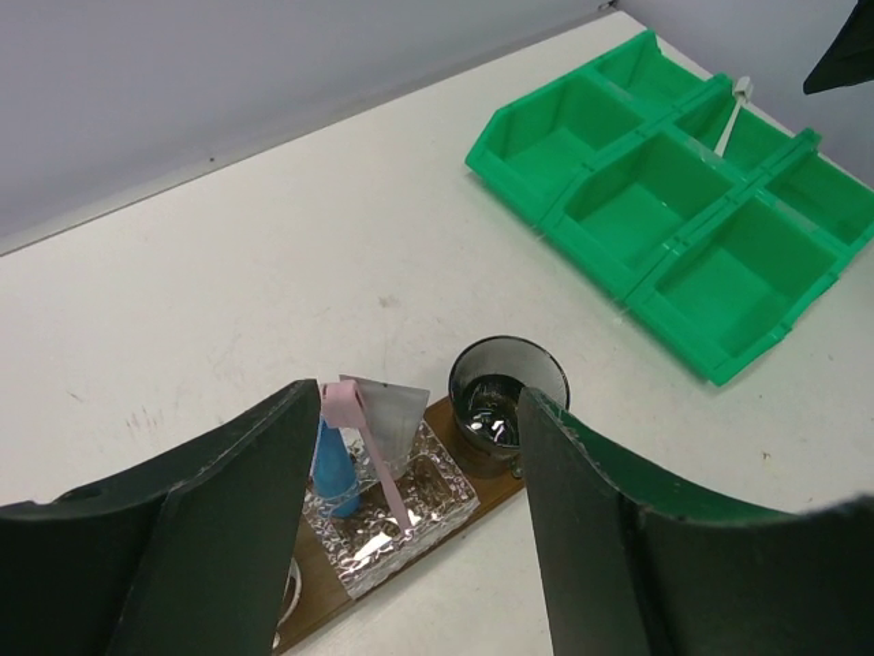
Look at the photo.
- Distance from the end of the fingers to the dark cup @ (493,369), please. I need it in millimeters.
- Approximately 264 millimeters.
